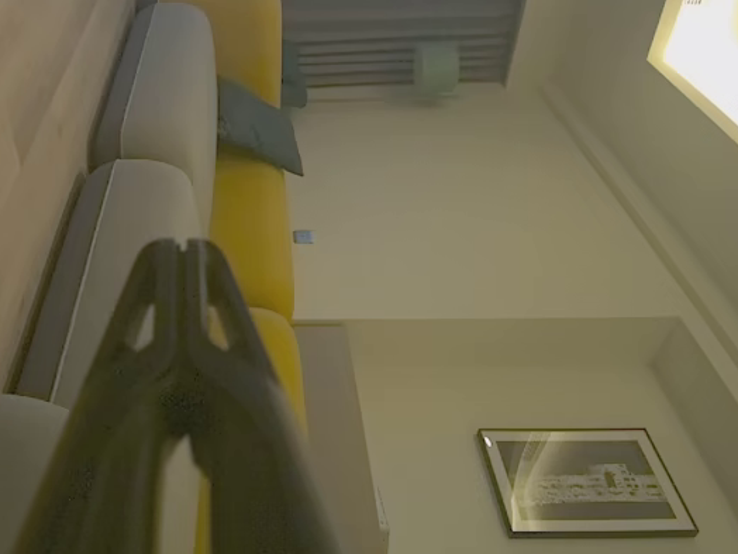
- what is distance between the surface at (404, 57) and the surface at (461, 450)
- 2.42 m
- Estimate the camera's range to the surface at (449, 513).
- 2.92 m
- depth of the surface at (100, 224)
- 1.71 m
